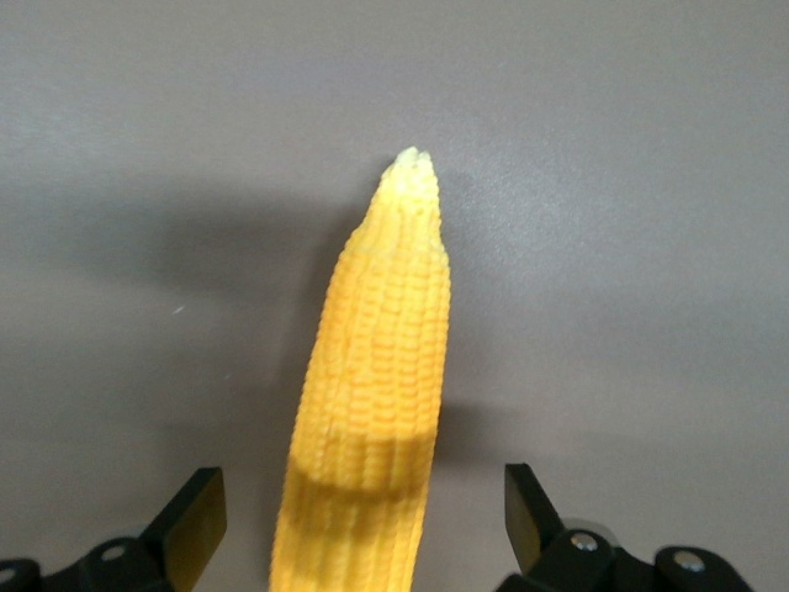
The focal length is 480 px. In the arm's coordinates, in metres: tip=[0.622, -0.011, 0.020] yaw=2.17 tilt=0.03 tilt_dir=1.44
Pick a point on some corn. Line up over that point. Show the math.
Corn: at (360, 459)
Where the gripper would land: (366, 471)
Gap right in the picture ≈ 0.000 m
Gap up in the picture ≈ 0.016 m
Picture right, in the arm's axes = (cos(yaw), sin(yaw)) = (cos(2.17), sin(2.17)) = (-0.564, 0.826)
Picture up, in the arm's axes = (-sin(yaw), cos(yaw)) = (-0.826, -0.564)
Move = gap right × picture right + gap up × picture up = 0.000 × (-0.564, 0.826) + 0.016 × (-0.826, -0.564) = (-0.013, -0.009) m
New position = tip + move = (0.622, -0.011) + (-0.013, -0.009) = (0.609, -0.020) m
Distance to move = √((-0.013)² + (-0.009)²) = 0.016 m
Lined up to begin with (within 0.02 m)? 0.016 < 0.02, so yes
